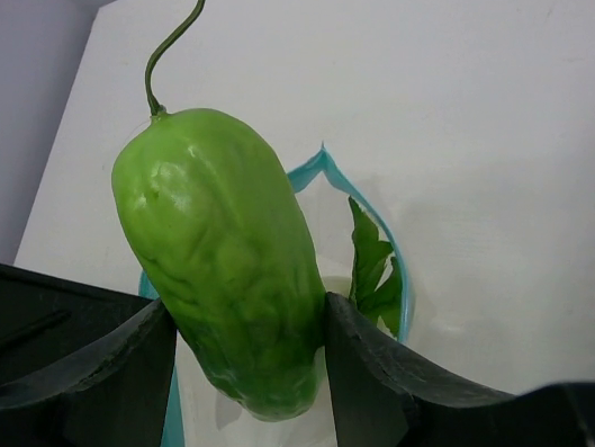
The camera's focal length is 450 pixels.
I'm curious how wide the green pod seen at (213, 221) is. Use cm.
It's about 4.6 cm across.
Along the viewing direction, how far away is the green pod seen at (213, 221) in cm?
10.5 cm.
